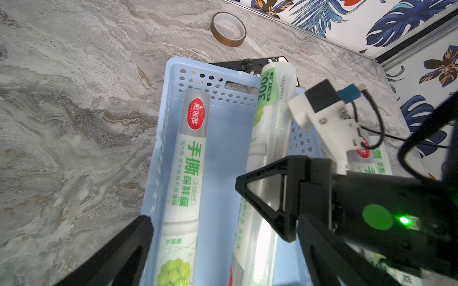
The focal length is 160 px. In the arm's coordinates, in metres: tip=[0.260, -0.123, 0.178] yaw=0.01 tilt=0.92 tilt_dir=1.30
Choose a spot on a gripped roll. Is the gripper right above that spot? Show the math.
Gripped roll: at (270, 111)
Spot straight below the gripper: (192, 217)
Gap right in the picture: about 0.077 m
Gap up in the picture: about 0.118 m
Picture right, in the arm's axes = (cos(yaw), sin(yaw)) = (cos(0.01), sin(0.01)) = (1.000, 0.010)
Picture up, in the arm's axes = (-sin(yaw), cos(yaw)) = (-0.010, 1.000)
Move = gap right * picture right + gap up * picture up = 0.077 * (1.000, 0.010) + 0.118 * (-0.010, 1.000) = (0.076, 0.119) m
Target = tip + move = (0.260, -0.123) + (0.076, 0.119) = (0.336, -0.004) m
Distance to move = sqrt(0.076^2 + 0.119^2) = 0.141 m
Lined up (within 0.02 m)? 0.141 >= 0.02, so no
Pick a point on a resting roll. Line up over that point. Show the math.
Resting roll: at (191, 161)
Spot straight below the gripper: (192, 217)
Gap right in the picture: about -0.008 m
Gap up in the picture: about 0.067 m
Picture right, in the arm's axes = (cos(yaw), sin(yaw)) = (cos(0.01), sin(0.01)) = (1.000, 0.010)
Picture up, in the arm's axes = (-sin(yaw), cos(yaw)) = (-0.010, 1.000)
Move = gap right * picture right + gap up * picture up = -0.008 * (1.000, 0.010) + 0.067 * (-0.010, 1.000) = (-0.009, 0.067) m
Target = tip + move = (0.260, -0.123) + (-0.009, 0.067) = (0.251, -0.056) m
Distance to move = sqrt((-0.009)^2 + 0.067^2) = 0.068 m
Lined up before the move (within 0.02 m)? 0.068 >= 0.02, so no
